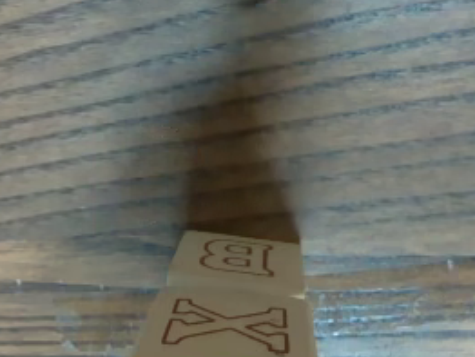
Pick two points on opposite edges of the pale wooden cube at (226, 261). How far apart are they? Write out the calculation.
Physical size ≈ 2.9 cm
Edge pixels: (174, 257), (301, 268)
Apparent size = √((301 − 174)² + (268 − 257)²) = 127 px
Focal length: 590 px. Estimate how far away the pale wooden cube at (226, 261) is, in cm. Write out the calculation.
Depth = focal length × physical size ÷ apparent size = 590 × 2.9 ÷ 127 = 13.5 cm
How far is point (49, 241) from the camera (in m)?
0.162
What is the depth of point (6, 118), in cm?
15.2
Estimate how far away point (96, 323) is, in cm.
16.8
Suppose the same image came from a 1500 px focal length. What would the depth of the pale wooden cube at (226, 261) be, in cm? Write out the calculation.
Depth = focal length × physical size ÷ apparent size = 1500 × 2.9 ÷ 127 = 34.3 cm
